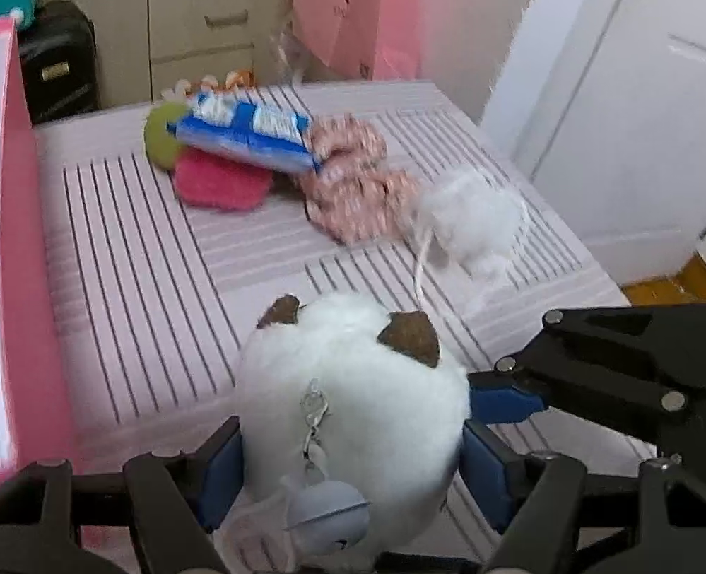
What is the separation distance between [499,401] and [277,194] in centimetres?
21.8

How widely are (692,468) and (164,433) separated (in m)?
0.21

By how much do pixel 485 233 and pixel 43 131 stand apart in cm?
32.5

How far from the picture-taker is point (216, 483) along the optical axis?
109 mm

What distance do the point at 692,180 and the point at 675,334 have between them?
3.620 ft

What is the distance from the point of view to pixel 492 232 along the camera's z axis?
296 mm

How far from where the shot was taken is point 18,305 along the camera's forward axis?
15.5 centimetres

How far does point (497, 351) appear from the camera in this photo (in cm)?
29.6

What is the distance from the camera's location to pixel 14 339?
0.14 m

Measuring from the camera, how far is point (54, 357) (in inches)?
8.31

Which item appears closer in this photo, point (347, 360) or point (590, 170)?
point (347, 360)

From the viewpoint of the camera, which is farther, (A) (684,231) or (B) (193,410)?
(A) (684,231)

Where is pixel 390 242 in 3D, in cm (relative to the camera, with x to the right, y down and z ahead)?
(2.4, -2.9, 33.4)

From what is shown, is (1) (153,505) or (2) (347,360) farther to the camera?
(2) (347,360)

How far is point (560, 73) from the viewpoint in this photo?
0.65 metres

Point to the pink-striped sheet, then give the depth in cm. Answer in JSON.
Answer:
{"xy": [146, 294], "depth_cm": 27.2}

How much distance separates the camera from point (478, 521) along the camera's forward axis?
0.748 feet

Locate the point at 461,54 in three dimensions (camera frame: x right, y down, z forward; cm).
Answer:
(15.2, -32.9, 68.2)
